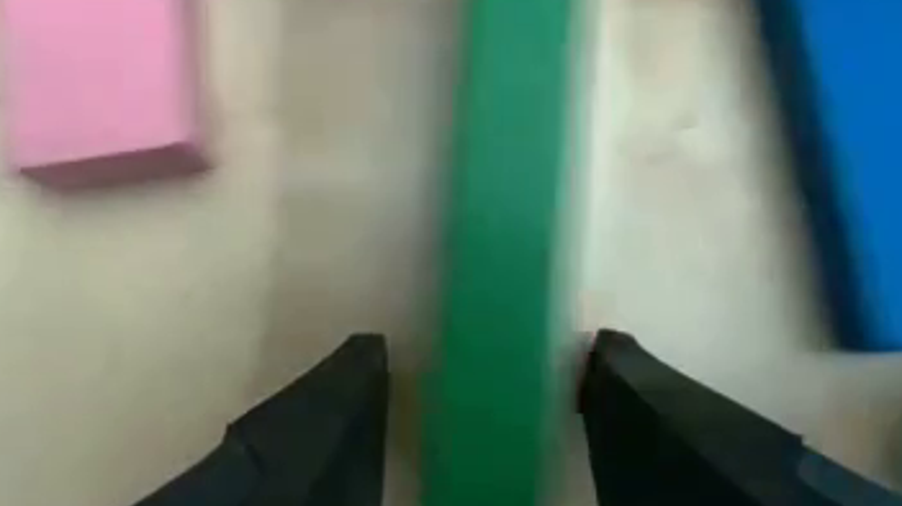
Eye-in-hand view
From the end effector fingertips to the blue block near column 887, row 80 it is 5.9 cm.
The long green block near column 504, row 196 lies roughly 2.5 cm from the fingertips.
